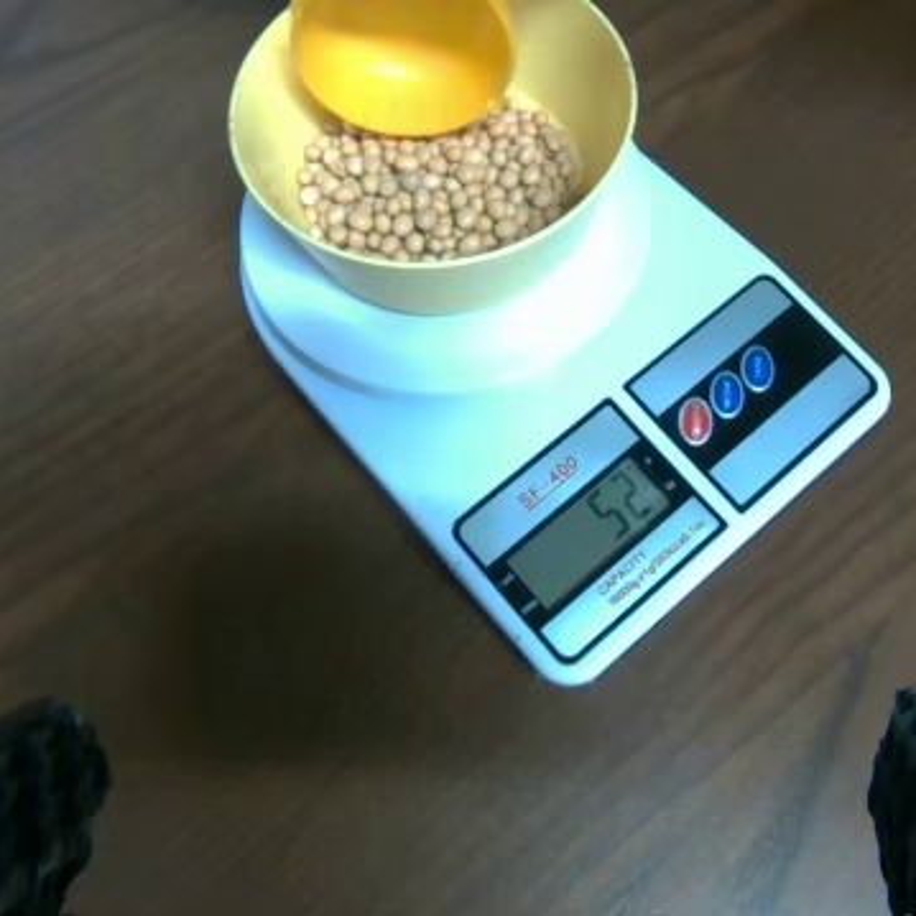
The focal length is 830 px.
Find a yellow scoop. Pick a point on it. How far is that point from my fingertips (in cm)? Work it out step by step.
Where the fingertips would meet: pixel (485, 754), depth ≈ 9.5 cm
Yellow scoop: pixel (404, 62), depth ≈ 25.6 cm
Ahead = object depth - fingertip depth = 25.6 - 9.5 = 16.1 cm
Right of the fingertips ≈ -2.7 cm
Down from the fingertips ≈ -15.8 cm
Total distance = sqrt(ahead^2 + right^2 + down^2) = sqrt(16.1^2 + (-2.7)^2 + (-15.8)^2) = 22.7 cm
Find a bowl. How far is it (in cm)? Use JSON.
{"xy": [575, 72], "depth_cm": 26.4}
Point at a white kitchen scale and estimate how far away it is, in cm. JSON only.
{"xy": [593, 424], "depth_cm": 26.5}
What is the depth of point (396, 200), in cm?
26.4
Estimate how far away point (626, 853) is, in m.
0.236
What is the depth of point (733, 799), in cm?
24.1
